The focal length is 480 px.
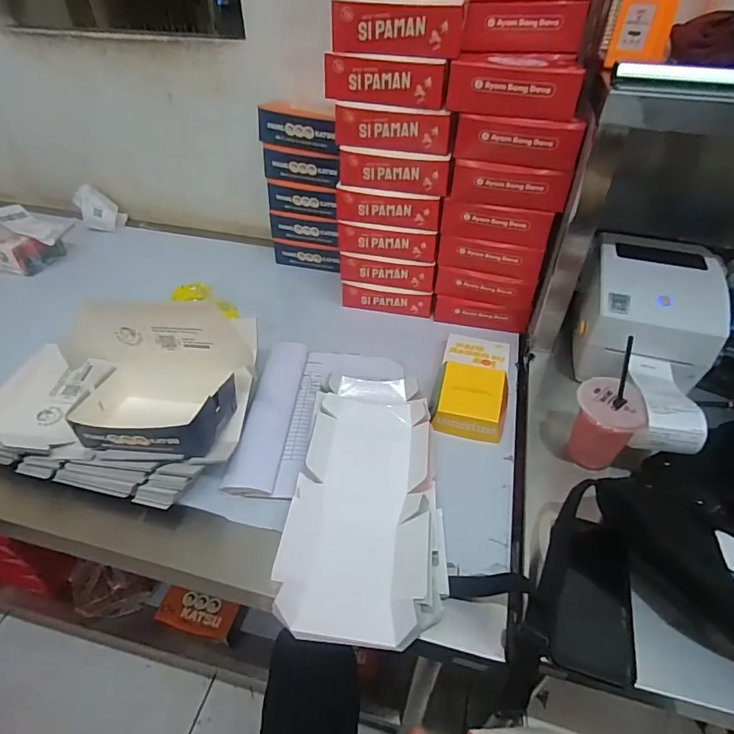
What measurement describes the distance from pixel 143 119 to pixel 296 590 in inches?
43.97

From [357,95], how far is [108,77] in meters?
0.74

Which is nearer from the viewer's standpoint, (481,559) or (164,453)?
(481,559)

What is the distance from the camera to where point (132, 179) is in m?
1.22

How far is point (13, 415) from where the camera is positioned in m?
0.68

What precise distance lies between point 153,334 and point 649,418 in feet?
2.15

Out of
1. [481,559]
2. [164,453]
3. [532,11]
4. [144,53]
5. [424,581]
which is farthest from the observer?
[144,53]

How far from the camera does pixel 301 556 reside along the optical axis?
1.772 ft

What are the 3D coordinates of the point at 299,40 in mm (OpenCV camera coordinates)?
(-130, -631, 927)

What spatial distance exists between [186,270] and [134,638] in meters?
0.86

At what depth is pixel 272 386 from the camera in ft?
2.53

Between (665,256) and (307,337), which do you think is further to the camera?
(307,337)

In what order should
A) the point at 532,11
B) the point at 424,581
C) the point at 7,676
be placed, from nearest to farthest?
the point at 424,581 → the point at 532,11 → the point at 7,676

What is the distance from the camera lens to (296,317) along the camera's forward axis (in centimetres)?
97.1

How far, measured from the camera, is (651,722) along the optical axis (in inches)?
27.22

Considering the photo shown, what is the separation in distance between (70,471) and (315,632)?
389 mm

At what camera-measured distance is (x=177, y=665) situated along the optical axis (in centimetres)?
113.9

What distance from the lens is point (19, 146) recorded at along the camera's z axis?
1.27 m

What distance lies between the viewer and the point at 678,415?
1.891 ft

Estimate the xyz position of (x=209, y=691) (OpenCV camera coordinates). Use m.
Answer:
(-0.380, 0.785, 1.151)

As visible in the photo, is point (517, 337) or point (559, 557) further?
point (517, 337)

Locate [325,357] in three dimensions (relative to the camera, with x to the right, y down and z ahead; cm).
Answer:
(-7.3, -1.7, 83.7)

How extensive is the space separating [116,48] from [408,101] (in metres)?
0.77
